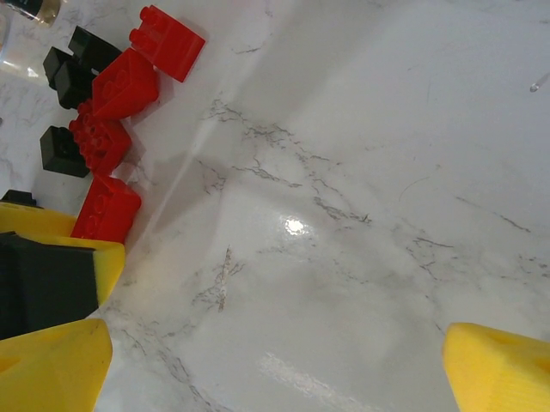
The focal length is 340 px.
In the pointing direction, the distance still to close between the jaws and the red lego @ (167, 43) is 17.1 centimetres.
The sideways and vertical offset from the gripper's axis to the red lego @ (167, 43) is 7.2 centimetres to the left and 7.9 centimetres up.
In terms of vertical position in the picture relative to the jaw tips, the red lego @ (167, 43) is further up.
